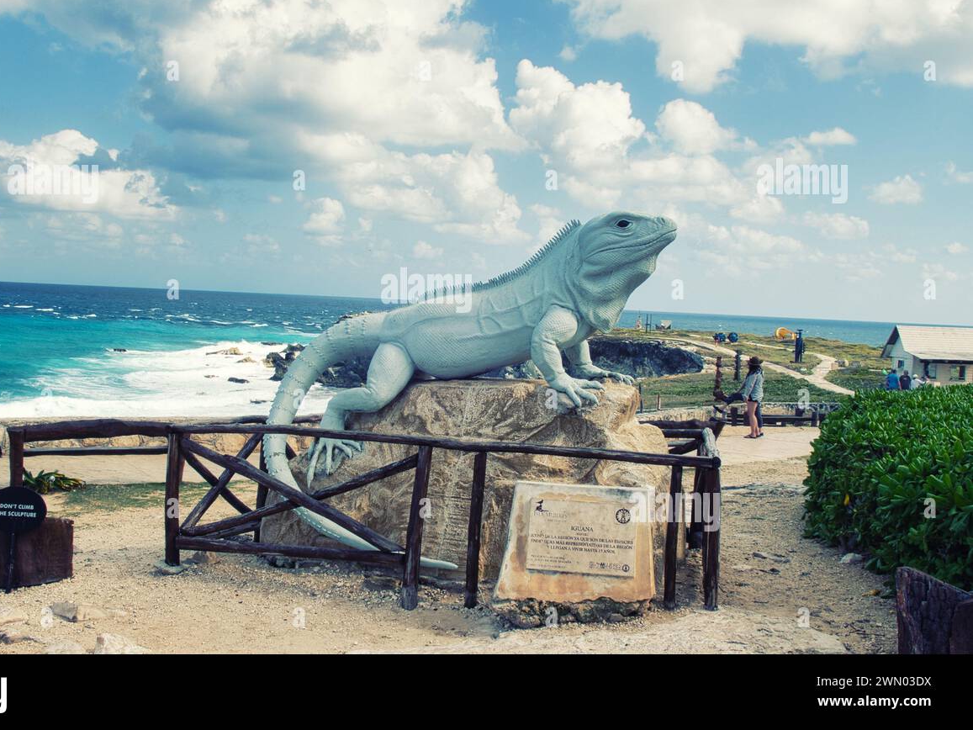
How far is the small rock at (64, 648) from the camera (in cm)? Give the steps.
Opposite edges: (43, 650), (85, 650)
True size ≈ 25.4 cm
Apparent size = 85 - 43 = 42 px
Focal length ≈ 780 px
Distance from the camera = focal length * true size / apparent size = 780 * 25.4 / 42 = 471.7 cm
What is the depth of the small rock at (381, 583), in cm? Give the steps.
Opposite edges: (363, 583), (399, 583)
True size ≈ 30.3 cm
Apparent size = 399 - 363 = 36 px
Distance from the camera = focal length * true size / apparent size = 780 * 30.3 / 36 = 656.5 cm
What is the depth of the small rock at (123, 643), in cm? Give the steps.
Opposite edges: (91, 650), (149, 650)
True size ≈ 33.9 cm
Apparent size = 149 - 91 = 58 px
Distance from the camera = focal length * true size / apparent size = 780 * 33.9 / 58 = 455.9 cm
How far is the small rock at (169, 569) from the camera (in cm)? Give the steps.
Opposite edges: (153, 566), (186, 569)
True size ≈ 27.4 cm
Apparent size = sqrt((186 - 153)^2 + (569 - 566)^2) = 33 px
Distance from the camera = focal length * true size / apparent size = 780 * 27.4 / 33 = 647.6 cm
